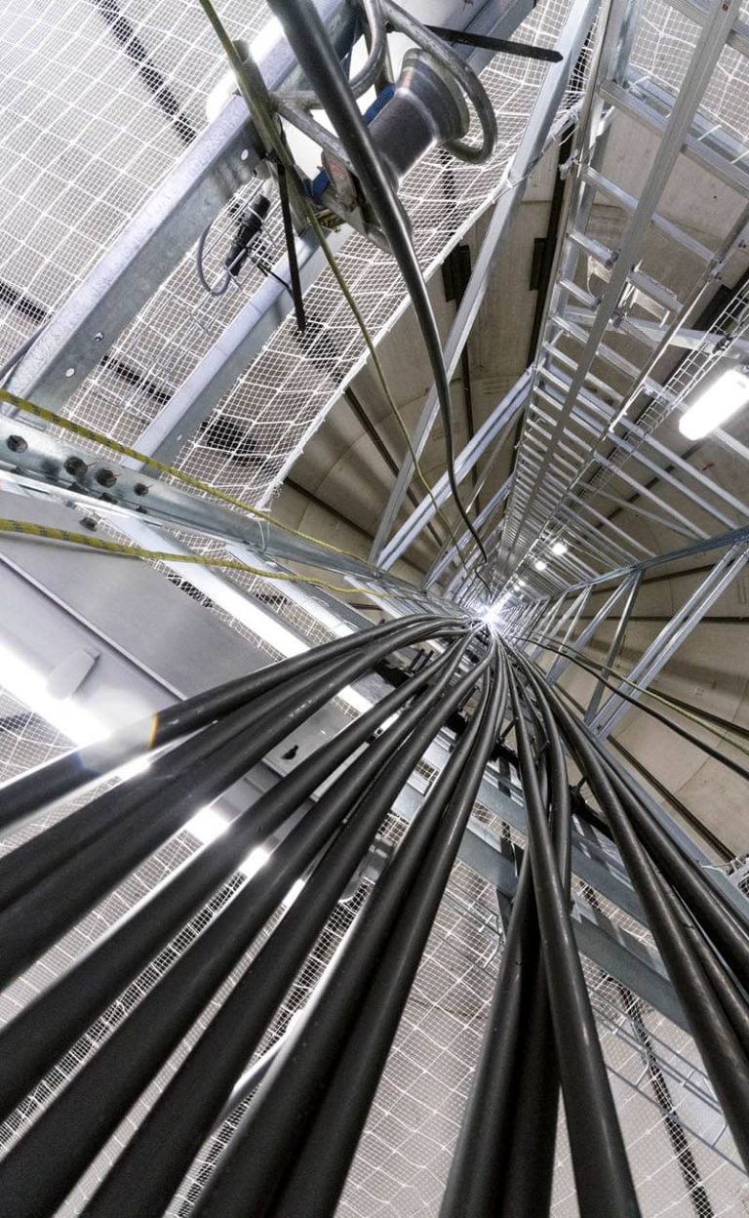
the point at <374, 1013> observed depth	3.81 m
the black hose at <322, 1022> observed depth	3.73 m
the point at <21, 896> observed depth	3.53 m
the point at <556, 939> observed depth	3.99 m
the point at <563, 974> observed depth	3.79 m
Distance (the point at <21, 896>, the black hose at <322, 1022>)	1.62 m
